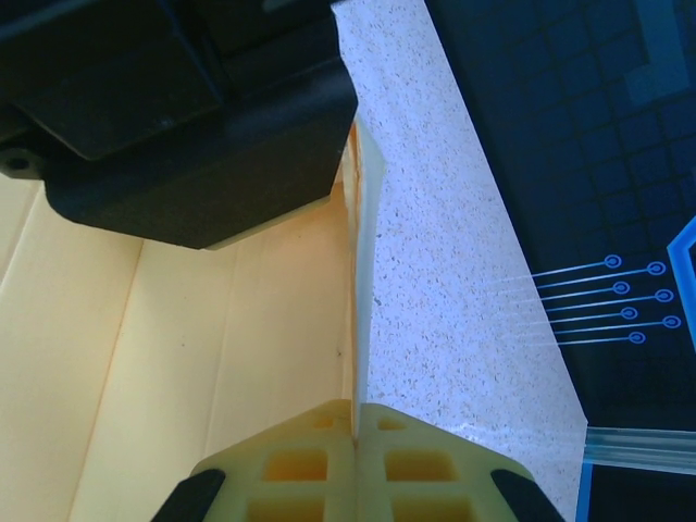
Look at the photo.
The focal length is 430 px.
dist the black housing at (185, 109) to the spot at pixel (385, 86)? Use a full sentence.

As the crow flies, the black housing at (185, 109) to the spot at pixel (385, 86) is 31.9 cm.

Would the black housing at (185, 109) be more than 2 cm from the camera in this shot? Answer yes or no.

Yes.

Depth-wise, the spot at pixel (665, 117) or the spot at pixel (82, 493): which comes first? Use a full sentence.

The spot at pixel (665, 117) and the spot at pixel (82, 493) differ in depth, and the closer of them is the spot at pixel (82, 493).

